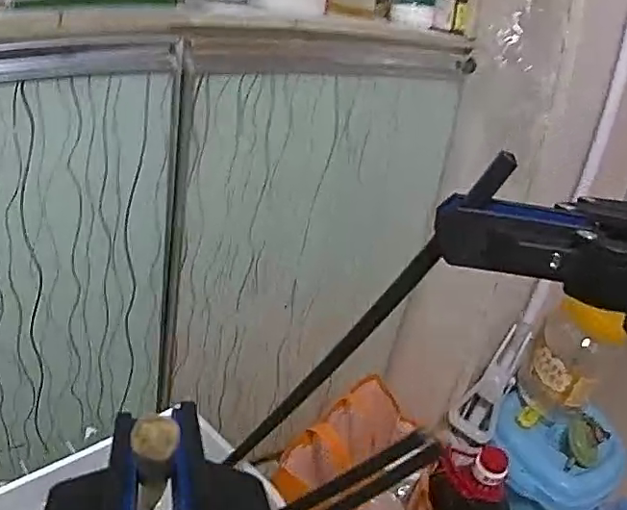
Between the wooden chopstick at (154, 440) and point (333, 28), the one closer to the camera is the wooden chopstick at (154, 440).
The distance from the camera to point (599, 182) comes out to seven hundred ninety-six millimetres.
Comparing point (454, 374) and point (263, 279), the more distant object is point (454, 374).
The estimated distance from the wooden chopstick at (154, 440) to point (454, 374) is eight hundred eighty-seven millimetres.
